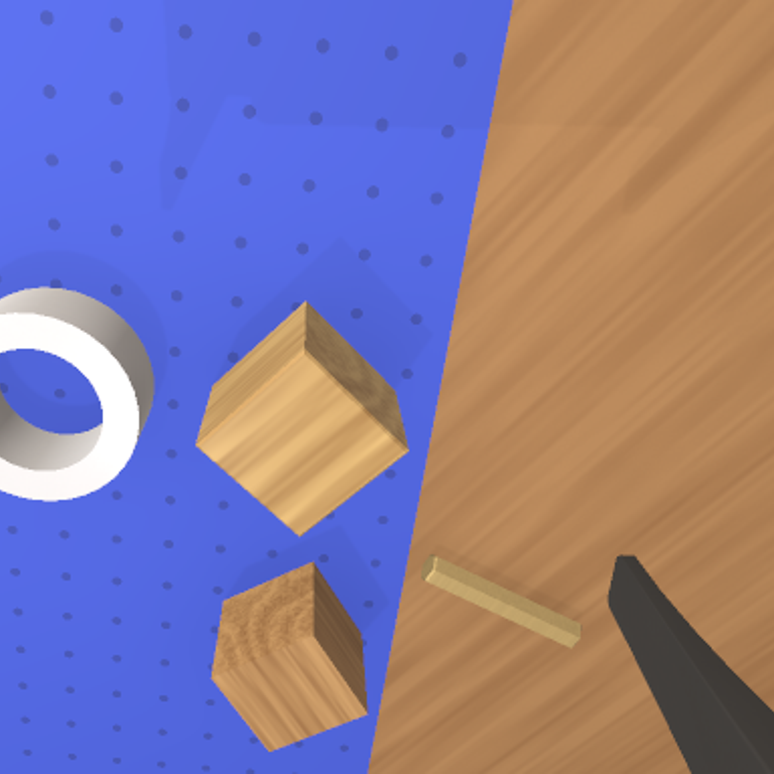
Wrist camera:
1. How long is a straight line from the fingertips to the spot at pixel (x=309, y=142)?
About 10.0 cm.
2. How far must the jaws travel forward to reach the level of the driver bit?
About 7.7 cm.
3. Side offset from my fingertips to the block at pixel (x=303, y=422)?
0.2 cm to the right.
